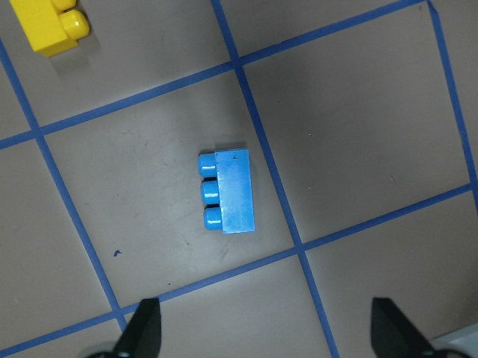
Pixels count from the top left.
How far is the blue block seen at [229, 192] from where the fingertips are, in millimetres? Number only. 233
